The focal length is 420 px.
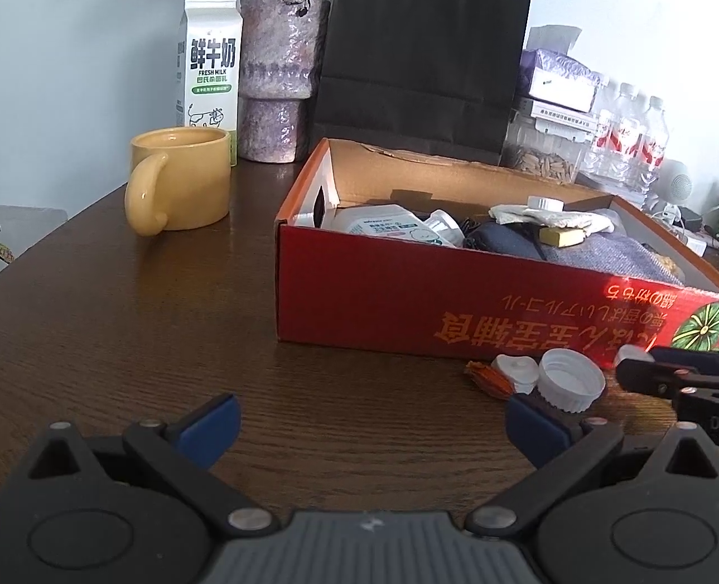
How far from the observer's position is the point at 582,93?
445 mm

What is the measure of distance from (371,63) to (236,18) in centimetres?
18.5

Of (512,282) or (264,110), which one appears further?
(264,110)

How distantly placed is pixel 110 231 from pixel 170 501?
0.34m

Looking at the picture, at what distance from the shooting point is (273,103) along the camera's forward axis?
0.51 m

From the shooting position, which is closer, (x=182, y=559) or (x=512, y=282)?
(x=182, y=559)

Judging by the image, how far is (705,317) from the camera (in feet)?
0.69

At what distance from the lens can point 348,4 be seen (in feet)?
1.44

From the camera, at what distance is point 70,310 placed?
0.23 metres

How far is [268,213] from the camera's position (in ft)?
1.29

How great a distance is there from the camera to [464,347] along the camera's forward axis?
22.6 cm

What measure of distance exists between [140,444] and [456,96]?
52.7 centimetres

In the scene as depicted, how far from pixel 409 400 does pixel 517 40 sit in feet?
1.55

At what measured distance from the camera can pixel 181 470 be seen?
0.236ft

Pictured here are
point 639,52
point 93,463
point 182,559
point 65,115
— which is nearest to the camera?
point 182,559

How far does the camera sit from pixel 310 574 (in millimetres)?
46

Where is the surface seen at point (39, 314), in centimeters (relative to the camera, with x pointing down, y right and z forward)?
(1.5, -21.4, 21.8)

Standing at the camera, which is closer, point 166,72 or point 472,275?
point 472,275

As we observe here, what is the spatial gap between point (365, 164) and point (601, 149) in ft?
1.37

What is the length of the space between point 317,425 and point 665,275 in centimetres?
25.2

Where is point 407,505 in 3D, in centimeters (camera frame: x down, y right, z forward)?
(8.6, 1.9, 15.2)

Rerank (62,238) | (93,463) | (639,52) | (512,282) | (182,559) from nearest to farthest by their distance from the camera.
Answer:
(182,559), (93,463), (512,282), (62,238), (639,52)

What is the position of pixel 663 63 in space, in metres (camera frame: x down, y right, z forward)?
(-0.400, 0.524, 0.497)
